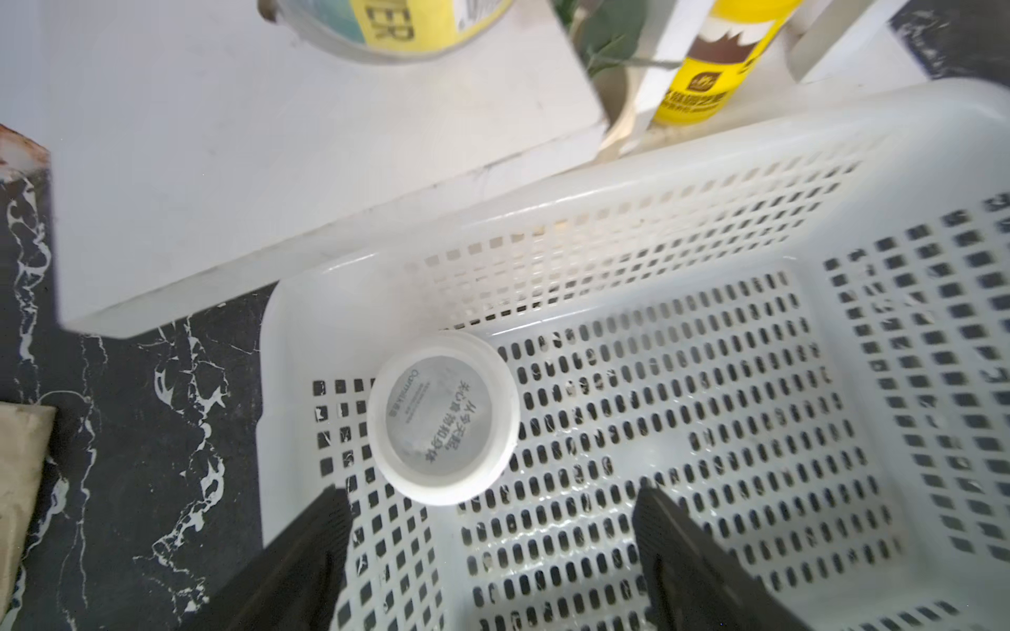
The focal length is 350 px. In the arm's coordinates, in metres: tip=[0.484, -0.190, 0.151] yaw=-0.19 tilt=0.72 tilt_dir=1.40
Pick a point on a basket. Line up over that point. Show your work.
Basket: pixel (738, 301)
Going straight down, the gripper lands at: (497, 470)
Gap right in the image ≈ 0.161 m
Gap up in the image ≈ 0.086 m
Image right, in the arm's axes = (cos(yaw), sin(yaw)) = (cos(-0.19), sin(-0.19)) = (0.982, -0.189)
Image up, in the arm's axes = (-sin(yaw), cos(yaw)) = (0.189, 0.982)
Move = gap right × image right + gap up × image up = 0.161 × (0.982, -0.189) + 0.086 × (0.189, 0.982) = (0.174, 0.054) m
Goal = tip + move = (0.484, -0.190) + (0.174, 0.054) = (0.658, -0.136) m
Length of the move = √(0.174² + 0.054²) = 0.182 m
Lined up before the move (within 0.02 m)? 0.182 ≥ 0.02, so no
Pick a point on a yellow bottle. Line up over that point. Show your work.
Yellow bottle: pixel (741, 27)
Going straight down, the gripper lands at: (497, 470)
Gap right in the image ≈ 0.127 m
Gap up in the image ≈ 0.198 m
Image right, in the arm's axes = (cos(yaw), sin(yaw)) = (cos(-0.19), sin(-0.19)) = (0.982, -0.189)
Image up, in the arm's axes = (-sin(yaw), cos(yaw)) = (0.189, 0.982)
Move = gap right × image right + gap up × image up = 0.127 × (0.982, -0.189) + 0.198 × (0.189, 0.982) = (0.162, 0.170) m
Goal = tip + move = (0.484, -0.190) + (0.162, 0.170) = (0.646, -0.020) m
Length of the move = √(0.162² + 0.170²) = 0.235 m
Lined up before the move (within 0.02 m)? 0.235 ≥ 0.02, so no
